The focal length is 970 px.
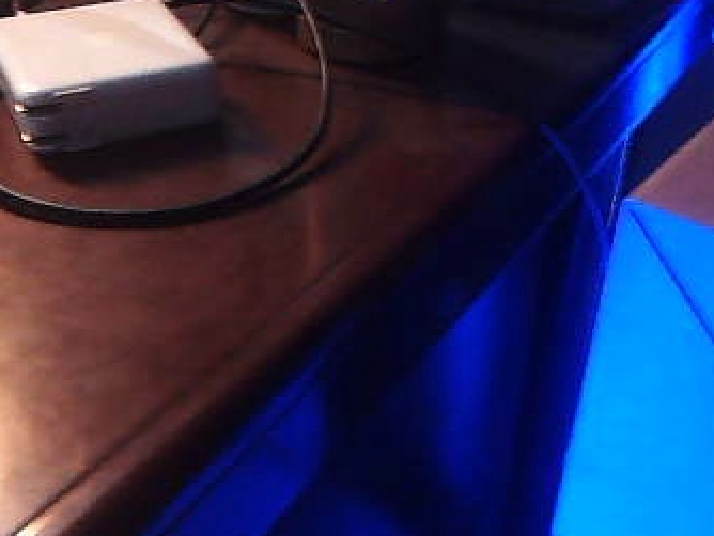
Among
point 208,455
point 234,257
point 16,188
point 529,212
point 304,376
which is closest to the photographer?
point 208,455

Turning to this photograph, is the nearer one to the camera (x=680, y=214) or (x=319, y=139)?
(x=680, y=214)

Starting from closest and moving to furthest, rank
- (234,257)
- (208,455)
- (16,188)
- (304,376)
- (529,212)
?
(208,455) → (304,376) → (234,257) → (16,188) → (529,212)

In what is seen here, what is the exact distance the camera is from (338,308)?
31.7cm

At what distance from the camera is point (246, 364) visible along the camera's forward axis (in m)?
0.291

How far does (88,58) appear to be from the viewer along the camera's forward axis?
403 millimetres

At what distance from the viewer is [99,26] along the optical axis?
0.430 m

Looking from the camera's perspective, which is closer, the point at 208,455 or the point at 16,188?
the point at 208,455

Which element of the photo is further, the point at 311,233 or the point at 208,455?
the point at 311,233

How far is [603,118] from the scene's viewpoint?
48.5cm

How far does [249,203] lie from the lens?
36.8 centimetres

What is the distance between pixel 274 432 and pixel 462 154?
16.1cm

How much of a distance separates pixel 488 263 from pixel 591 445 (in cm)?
8.5

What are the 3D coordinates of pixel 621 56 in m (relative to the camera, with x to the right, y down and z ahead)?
(0.133, -0.106, 0.497)

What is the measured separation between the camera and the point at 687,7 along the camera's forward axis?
0.570 m

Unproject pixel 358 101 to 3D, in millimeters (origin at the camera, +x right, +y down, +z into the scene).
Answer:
(1, -74, 443)

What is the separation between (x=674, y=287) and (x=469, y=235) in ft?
0.292

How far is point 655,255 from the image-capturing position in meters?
0.315

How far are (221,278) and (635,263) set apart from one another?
5.43 inches

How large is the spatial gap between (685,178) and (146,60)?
0.215 m

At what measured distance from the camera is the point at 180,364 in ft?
0.952

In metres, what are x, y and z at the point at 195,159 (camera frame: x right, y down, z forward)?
(-0.064, -0.043, 0.396)
